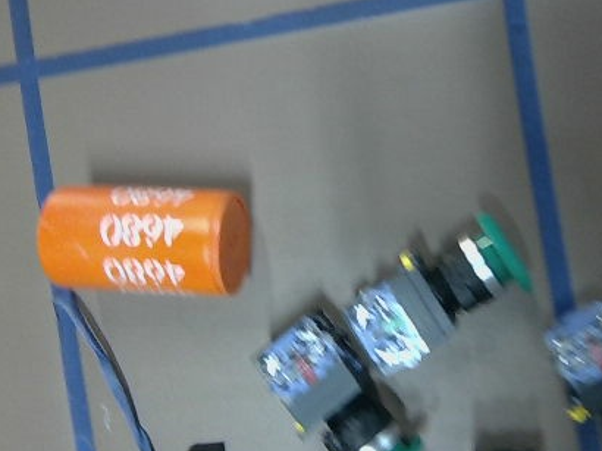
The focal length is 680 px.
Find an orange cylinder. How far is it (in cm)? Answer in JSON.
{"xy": [129, 238], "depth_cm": 28.7}
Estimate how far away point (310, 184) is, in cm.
32.6
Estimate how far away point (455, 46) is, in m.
0.317
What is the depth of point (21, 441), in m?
0.343
